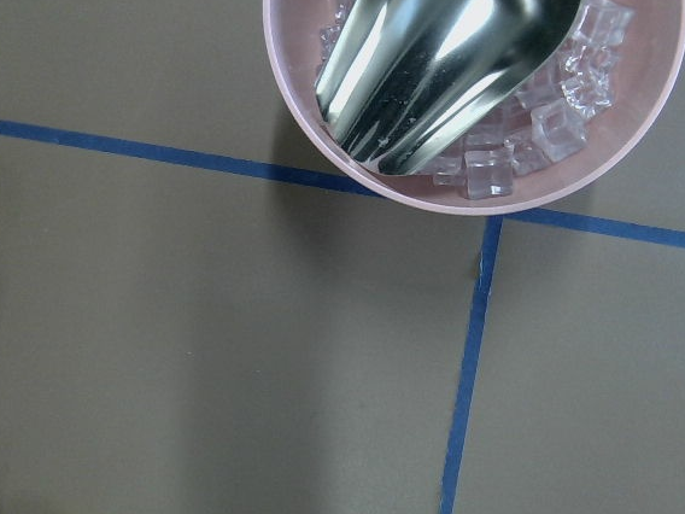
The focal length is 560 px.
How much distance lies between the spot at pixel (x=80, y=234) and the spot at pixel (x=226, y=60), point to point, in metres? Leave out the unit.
0.149
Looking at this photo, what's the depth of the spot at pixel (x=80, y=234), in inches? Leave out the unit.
14.6
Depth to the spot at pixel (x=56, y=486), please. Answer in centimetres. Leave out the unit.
37.0
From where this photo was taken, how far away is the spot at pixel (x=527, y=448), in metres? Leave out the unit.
0.356
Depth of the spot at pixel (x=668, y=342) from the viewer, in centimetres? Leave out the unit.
35.3
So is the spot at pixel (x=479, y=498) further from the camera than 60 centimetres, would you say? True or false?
false
